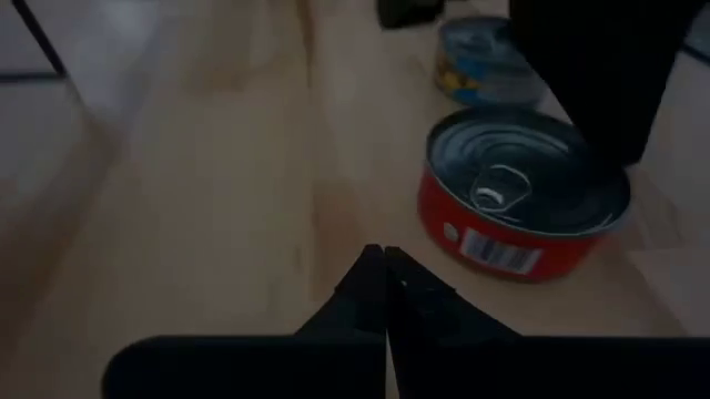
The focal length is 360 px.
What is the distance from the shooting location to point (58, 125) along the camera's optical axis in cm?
22.1

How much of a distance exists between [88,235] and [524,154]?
19.9 cm

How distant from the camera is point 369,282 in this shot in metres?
0.080

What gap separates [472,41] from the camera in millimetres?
248

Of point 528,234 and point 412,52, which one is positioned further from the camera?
point 412,52

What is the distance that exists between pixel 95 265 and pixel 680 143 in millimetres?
330

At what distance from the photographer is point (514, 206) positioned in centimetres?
13.5

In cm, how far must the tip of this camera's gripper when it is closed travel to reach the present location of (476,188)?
5.3

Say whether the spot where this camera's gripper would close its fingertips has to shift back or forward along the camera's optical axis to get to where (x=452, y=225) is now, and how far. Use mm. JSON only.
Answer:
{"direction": "forward", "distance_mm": 34}

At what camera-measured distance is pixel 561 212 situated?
0.133 meters

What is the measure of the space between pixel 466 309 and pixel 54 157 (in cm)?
23.8

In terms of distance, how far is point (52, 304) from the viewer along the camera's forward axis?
0.140 m

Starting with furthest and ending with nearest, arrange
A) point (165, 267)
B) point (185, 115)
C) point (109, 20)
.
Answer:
1. point (109, 20)
2. point (185, 115)
3. point (165, 267)

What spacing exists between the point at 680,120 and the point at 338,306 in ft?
0.965

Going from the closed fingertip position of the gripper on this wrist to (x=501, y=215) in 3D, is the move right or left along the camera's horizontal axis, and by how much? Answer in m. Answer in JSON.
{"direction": "right", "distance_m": 0.043}

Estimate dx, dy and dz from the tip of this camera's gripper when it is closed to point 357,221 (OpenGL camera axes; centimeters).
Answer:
(-1.0, 1.0, -6.4)

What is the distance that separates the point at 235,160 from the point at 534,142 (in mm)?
153

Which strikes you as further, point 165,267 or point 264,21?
point 264,21

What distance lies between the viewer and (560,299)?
0.481ft

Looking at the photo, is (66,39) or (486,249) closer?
(486,249)

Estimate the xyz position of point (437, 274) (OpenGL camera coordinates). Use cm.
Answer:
(3.4, -3.1, -15.4)

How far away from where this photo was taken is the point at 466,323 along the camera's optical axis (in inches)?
2.45

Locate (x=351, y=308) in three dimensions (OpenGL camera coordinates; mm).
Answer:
(-1, -20, -67)

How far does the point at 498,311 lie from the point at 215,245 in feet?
0.408

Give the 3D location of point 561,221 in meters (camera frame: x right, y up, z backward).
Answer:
(0.075, -0.007, -0.130)

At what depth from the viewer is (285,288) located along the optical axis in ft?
0.484

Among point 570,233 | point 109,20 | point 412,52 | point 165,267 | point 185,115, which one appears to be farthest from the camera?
point 109,20
